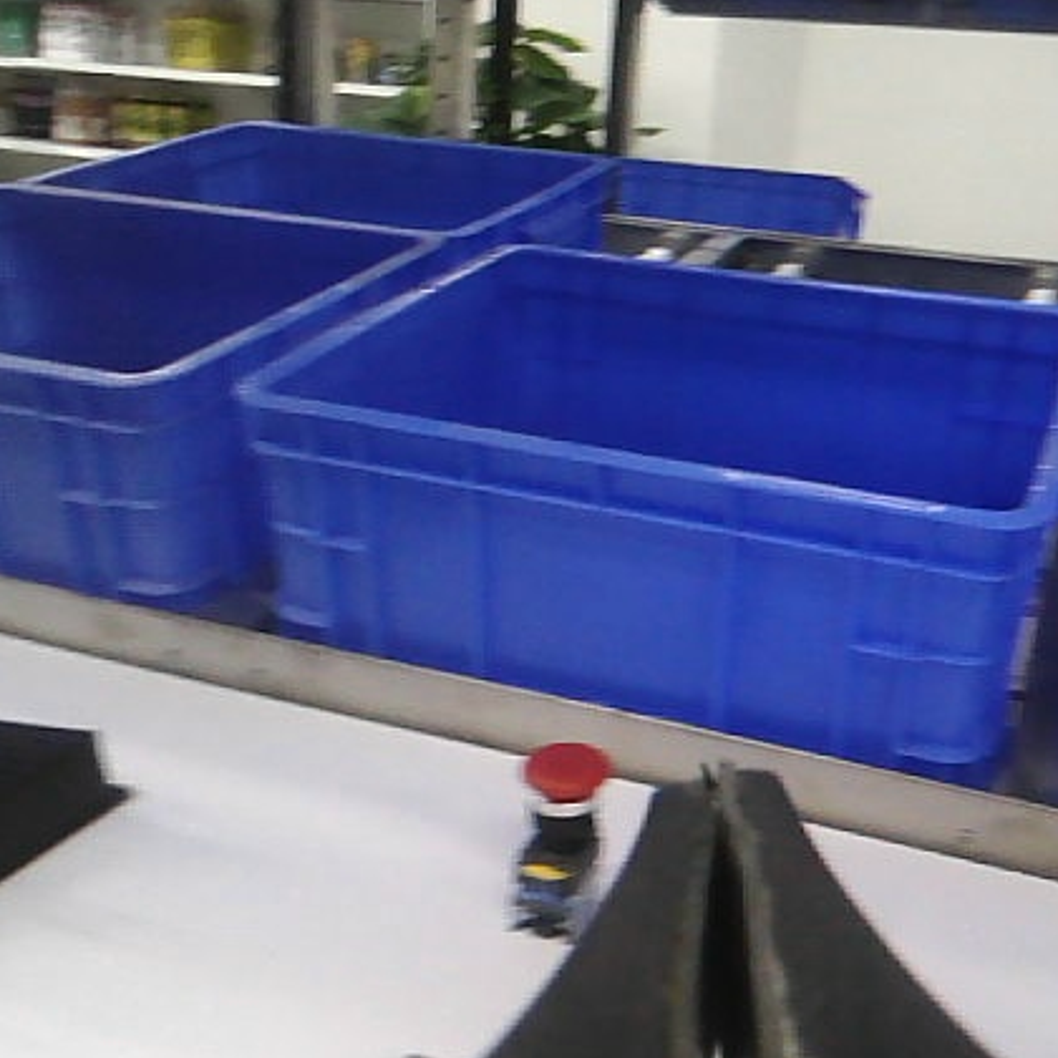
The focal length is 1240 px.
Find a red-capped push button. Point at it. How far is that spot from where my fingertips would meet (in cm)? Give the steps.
Where the fingertips would meet: at (727, 873), depth ≈ 11.7 cm
Red-capped push button: at (565, 774), depth ≈ 51.9 cm
Forward = object depth − fingertip depth = 51.9 − 11.7 = 40.2 cm
Right of the fingertips ≈ -5.7 cm
Down from the fingertips ≈ 6.9 cm
Distance = √(forward² + right² + down²) = √(40.2² + (-5.7)² + 6.9²) = 41.2 cm
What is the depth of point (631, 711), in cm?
65.6
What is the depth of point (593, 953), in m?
0.083
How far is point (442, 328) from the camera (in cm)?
83.6
